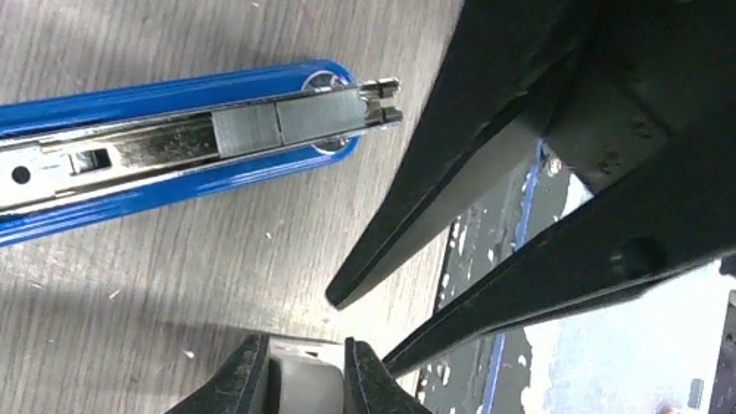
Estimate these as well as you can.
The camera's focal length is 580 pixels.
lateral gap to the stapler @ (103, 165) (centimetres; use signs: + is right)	-4.5
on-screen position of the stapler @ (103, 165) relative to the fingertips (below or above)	above
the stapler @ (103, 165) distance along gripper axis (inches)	0.9
